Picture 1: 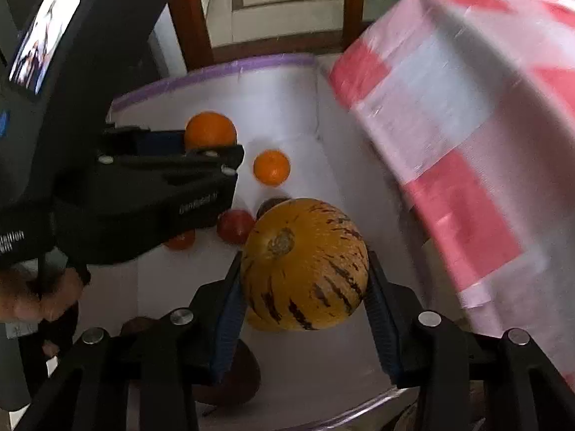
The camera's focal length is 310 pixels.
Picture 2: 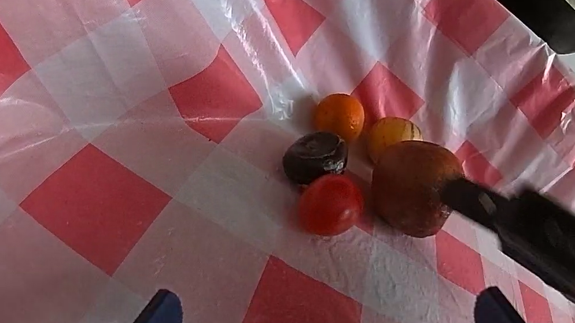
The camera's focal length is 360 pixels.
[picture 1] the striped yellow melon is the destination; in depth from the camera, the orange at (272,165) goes closer
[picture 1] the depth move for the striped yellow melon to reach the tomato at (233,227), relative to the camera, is farther
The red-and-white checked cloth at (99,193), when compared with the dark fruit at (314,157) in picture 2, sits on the left.
